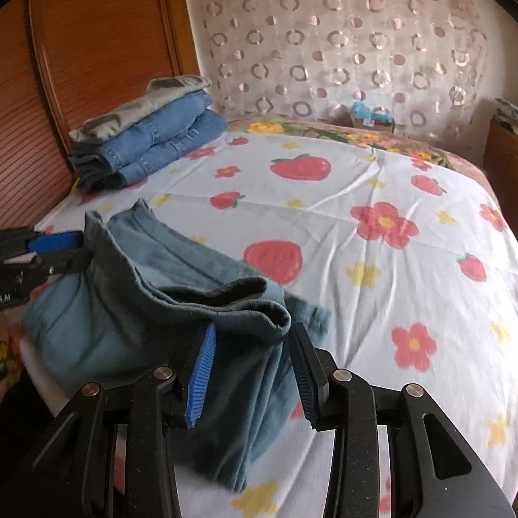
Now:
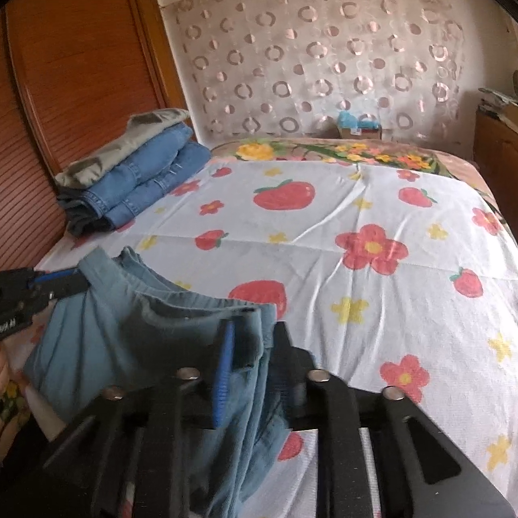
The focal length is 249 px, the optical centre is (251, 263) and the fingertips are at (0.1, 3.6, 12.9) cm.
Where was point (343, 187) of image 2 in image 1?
[359, 166]
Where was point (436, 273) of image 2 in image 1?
[444, 253]
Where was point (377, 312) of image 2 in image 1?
[389, 279]
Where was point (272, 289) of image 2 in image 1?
[288, 248]
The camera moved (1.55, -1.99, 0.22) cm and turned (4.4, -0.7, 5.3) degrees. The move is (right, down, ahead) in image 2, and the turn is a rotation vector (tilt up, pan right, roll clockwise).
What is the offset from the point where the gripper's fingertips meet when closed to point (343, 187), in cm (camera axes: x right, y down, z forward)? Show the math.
Same point in image 1: (359, 166)
Lens distortion: too large to triangulate
Estimated depth ≈ 29.0 cm
Right of the camera ≈ 11.7 cm
Down from the camera ≈ -9.6 cm
Offset = (right, down, depth) - fingertips = (11.7, -9.6, 29.0) - (0.1, 3.6, 12.9) = (11.6, -13.2, 16.1) cm
Between the fingers? no
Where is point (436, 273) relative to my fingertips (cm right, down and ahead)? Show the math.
Same point in image 1: (444, 253)
Lens distortion: too large to triangulate
Estimated depth ≈ 16.7 cm
Right of the camera ≈ 15.6 cm
Down from the camera ≈ 0.9 cm
Offset = (right, down, depth) - fingertips = (15.6, 0.9, 16.7) - (0.1, 3.6, 12.9) = (15.5, -2.7, 3.8) cm
Between the fingers? no
